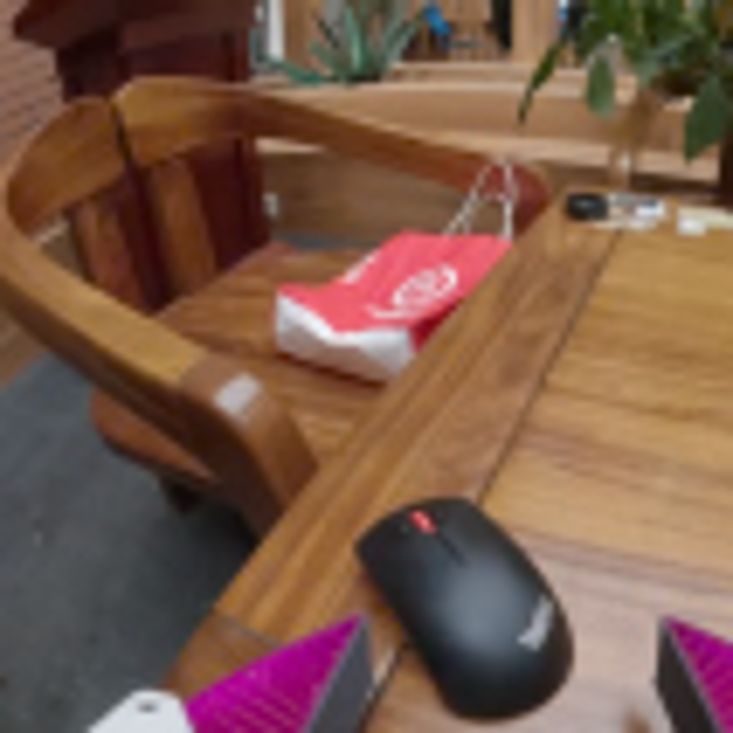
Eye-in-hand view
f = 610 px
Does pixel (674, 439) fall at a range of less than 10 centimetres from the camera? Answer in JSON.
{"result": false}

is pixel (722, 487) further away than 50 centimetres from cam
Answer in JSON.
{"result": false}

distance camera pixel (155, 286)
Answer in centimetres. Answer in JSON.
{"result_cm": 156.7}

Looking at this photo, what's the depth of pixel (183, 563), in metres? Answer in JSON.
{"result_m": 0.999}

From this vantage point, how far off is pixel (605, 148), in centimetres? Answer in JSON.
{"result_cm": 167.2}

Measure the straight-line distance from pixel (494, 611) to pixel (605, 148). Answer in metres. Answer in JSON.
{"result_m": 1.791}

